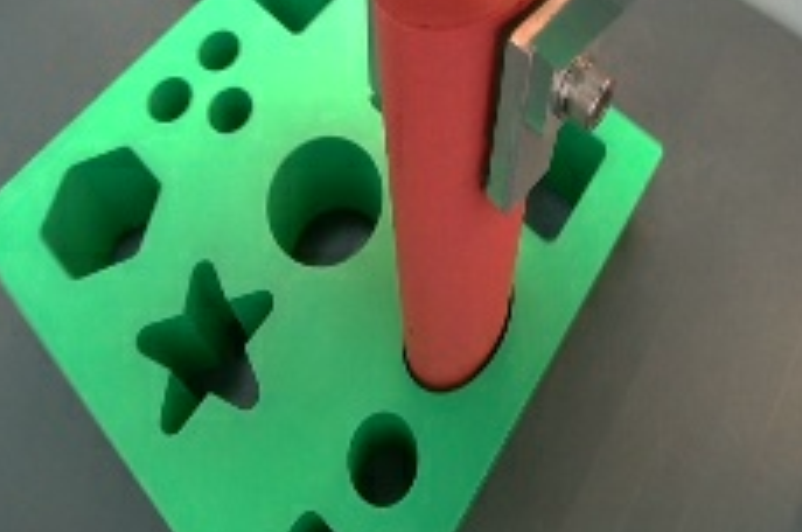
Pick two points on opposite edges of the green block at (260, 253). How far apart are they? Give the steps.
Real size ≈ 22.9 cm
Opposite edges: (80, 119), (505, 434)
Size in pixels = √((505 − 80)² + (434 − 119)²) = 529 px
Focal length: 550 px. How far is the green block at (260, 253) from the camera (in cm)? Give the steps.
Distance from the camera = focal length × real size ÷ size in pixels = 550 × 22.9 ÷ 529 = 23.8 cm
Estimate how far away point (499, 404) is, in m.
0.215
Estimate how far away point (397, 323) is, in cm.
22.8
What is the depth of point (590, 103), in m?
0.108
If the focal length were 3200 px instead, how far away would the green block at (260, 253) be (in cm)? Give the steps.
Distance from the camera = focal length × real size ÷ size in pixels = 3200 × 22.9 ÷ 529 = 138.5 cm
